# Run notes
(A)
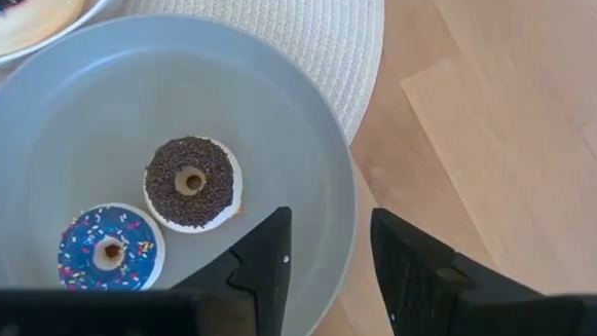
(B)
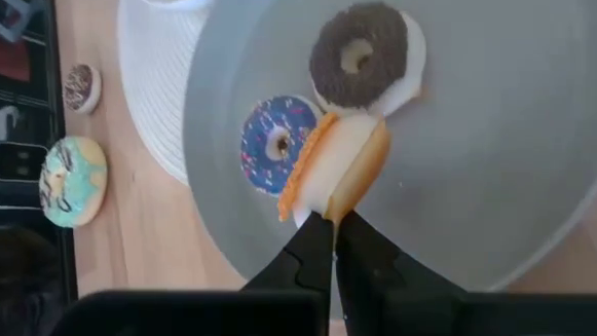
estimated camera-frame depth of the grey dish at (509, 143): 118 mm.
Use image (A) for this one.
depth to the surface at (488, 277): 63 mm.
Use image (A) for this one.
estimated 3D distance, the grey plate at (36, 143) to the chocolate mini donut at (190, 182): 87 mm.
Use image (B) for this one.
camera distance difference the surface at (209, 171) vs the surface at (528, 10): 75 mm.
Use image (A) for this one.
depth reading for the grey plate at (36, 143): 178 mm.
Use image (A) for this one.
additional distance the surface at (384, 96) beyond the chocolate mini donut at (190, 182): 39 mm.
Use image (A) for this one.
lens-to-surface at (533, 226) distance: 213 mm.
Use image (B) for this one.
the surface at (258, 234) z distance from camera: 177 mm.
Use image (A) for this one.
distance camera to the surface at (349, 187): 190 mm.
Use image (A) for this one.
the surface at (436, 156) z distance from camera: 211 mm.
